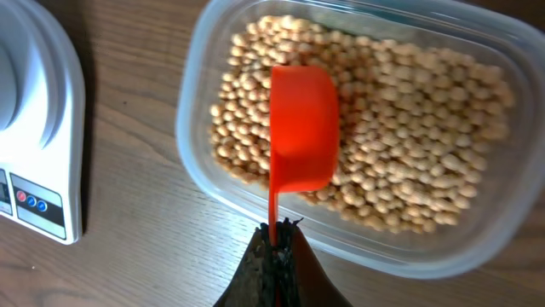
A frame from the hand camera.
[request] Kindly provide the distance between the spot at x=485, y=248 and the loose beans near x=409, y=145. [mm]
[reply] 54 millimeters
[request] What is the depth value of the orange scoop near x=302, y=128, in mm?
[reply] 110 millimeters
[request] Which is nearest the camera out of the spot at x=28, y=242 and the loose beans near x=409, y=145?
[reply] The loose beans near x=409, y=145
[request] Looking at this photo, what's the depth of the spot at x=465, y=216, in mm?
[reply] 127 millimeters
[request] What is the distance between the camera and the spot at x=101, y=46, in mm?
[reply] 236 millimeters
